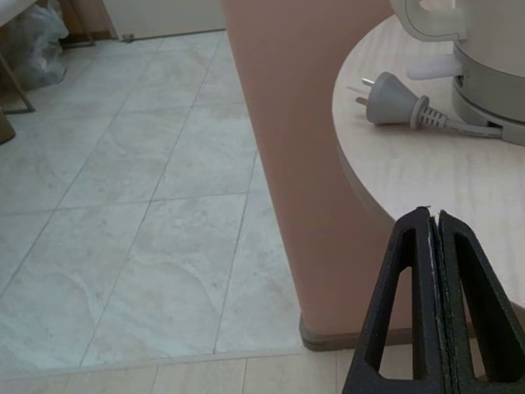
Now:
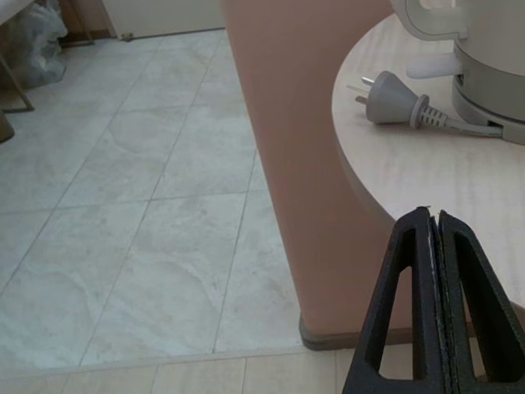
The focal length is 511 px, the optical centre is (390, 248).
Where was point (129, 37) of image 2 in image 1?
[130, 38]
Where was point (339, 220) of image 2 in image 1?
[339, 221]
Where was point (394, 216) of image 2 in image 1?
[394, 217]
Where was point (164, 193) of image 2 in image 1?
[164, 194]
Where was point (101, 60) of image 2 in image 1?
[102, 61]
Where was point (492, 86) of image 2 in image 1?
[491, 87]
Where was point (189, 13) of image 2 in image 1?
[190, 14]
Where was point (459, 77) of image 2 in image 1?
[459, 78]
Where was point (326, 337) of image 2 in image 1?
[326, 338]
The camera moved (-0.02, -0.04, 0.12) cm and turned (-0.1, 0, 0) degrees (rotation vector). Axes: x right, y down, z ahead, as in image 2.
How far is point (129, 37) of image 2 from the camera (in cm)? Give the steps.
Same point in image 1: (130, 38)
Lens distortion: small
Corrected for the turn = (130, 38) rotated by (0.1, 0, 0) degrees = (130, 37)
Shift in x = 130 - 129 = 1 px, too small to triangulate
Depth ≈ 240.8 cm
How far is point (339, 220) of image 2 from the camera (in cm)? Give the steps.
Same point in image 1: (339, 221)
Lens distortion: small
Corrected for the turn = (339, 221) rotated by (0.1, 0, 0) degrees = (339, 220)
Shift in x = 339 - 339 = 0 px, too small to triangulate
Depth ≈ 88.5 cm
